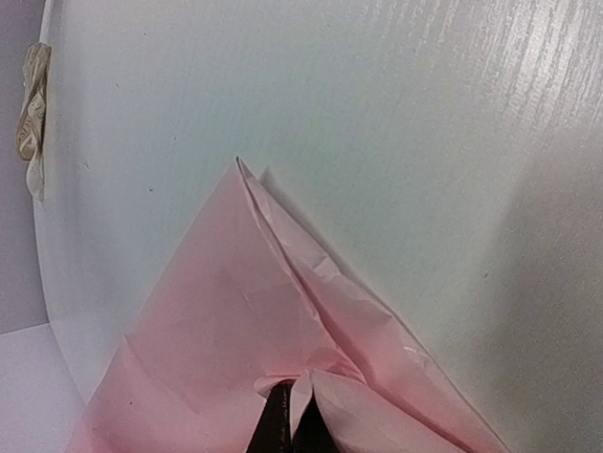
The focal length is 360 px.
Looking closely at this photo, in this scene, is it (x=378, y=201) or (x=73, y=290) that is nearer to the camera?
(x=378, y=201)

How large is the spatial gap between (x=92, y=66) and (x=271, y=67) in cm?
18.8

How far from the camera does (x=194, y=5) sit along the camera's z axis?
0.385ft

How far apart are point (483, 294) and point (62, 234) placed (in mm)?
401

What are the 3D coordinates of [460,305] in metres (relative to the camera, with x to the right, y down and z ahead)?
(0.035, 0.017, 0.072)

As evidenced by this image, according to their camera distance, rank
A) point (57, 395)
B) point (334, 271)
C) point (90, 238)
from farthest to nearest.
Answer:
point (57, 395) → point (90, 238) → point (334, 271)

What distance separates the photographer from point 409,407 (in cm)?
8.4

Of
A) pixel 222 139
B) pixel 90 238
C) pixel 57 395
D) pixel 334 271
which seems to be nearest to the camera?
pixel 334 271

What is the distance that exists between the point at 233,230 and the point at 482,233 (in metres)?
0.079

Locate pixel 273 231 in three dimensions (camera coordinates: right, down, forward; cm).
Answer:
(-0.8, 0.1, 10.5)

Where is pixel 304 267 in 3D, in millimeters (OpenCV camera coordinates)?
(1, 11, 99)

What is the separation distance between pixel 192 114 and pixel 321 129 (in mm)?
62

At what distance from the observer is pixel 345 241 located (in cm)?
9.0

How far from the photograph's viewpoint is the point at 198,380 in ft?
0.504

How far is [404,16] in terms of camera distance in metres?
0.068

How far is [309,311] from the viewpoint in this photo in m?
0.099

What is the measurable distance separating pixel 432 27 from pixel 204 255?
109 mm

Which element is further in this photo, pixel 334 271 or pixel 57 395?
pixel 57 395

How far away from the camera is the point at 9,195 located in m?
0.521

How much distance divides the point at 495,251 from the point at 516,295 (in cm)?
1.0

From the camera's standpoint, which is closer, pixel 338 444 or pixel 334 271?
pixel 338 444

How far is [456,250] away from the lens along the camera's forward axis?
7.1 cm

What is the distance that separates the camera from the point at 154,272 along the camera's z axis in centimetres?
16.8
